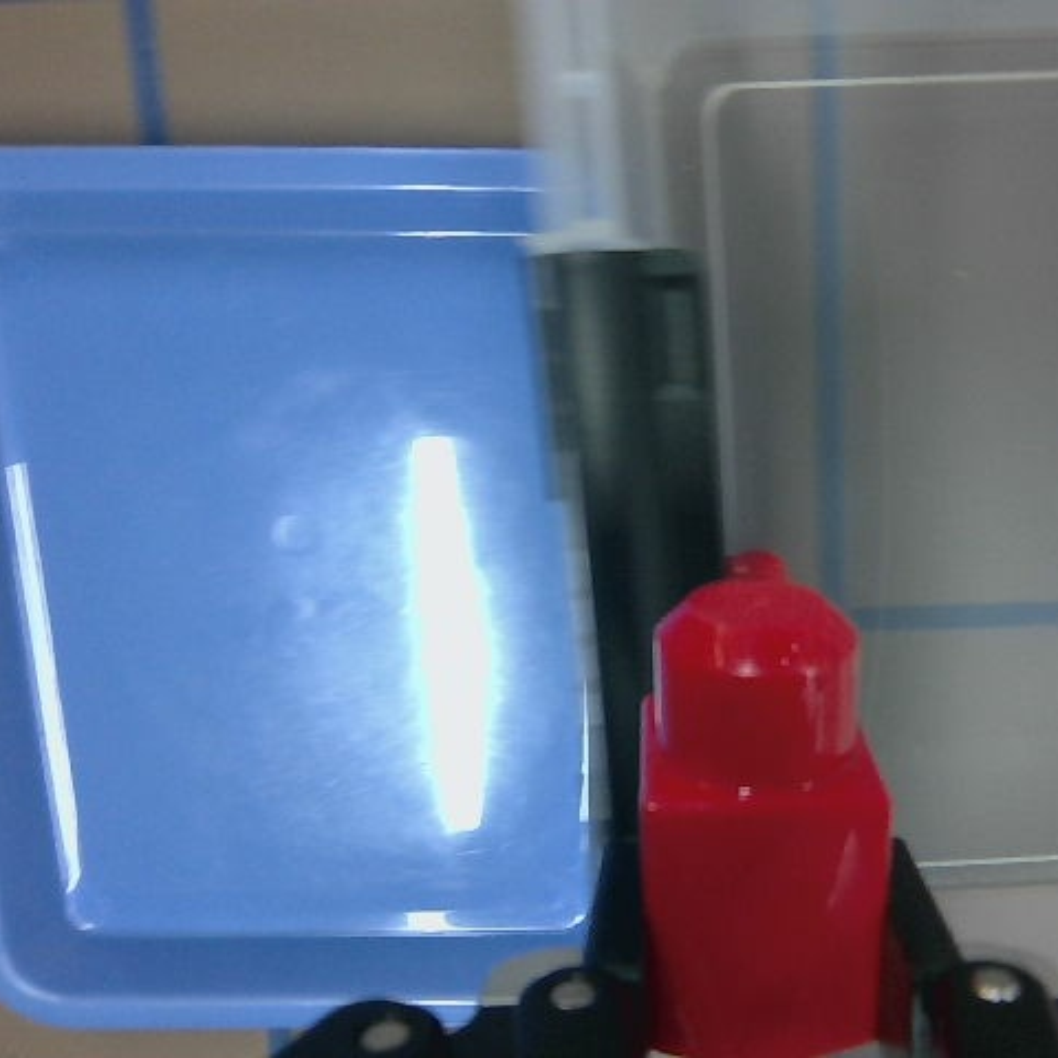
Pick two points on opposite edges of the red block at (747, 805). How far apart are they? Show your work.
Physical span: about 3.1 cm
Edges: (642, 805), (889, 805)
Span in the image = 889 - 642 = 247 px
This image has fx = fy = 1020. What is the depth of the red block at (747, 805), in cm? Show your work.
Distance from the camera = focal length * physical span / span in the image = 1020 * 3.1 / 247 = 12.8 cm
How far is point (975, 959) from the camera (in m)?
0.117
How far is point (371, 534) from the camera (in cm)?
39.0
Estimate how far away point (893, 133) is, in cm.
36.8
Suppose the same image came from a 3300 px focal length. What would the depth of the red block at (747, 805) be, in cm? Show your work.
Distance from the camera = focal length * physical span / span in the image = 3300 * 3.1 / 247 = 41.4 cm
